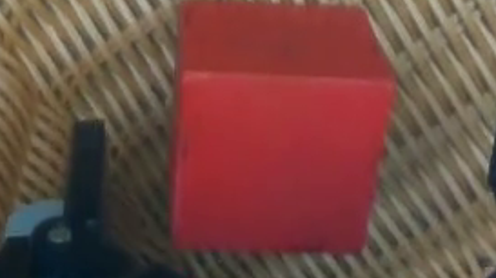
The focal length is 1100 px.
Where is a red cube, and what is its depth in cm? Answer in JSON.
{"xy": [282, 124], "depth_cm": 26.6}
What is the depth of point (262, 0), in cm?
30.4
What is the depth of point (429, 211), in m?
0.343
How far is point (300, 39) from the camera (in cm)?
28.0
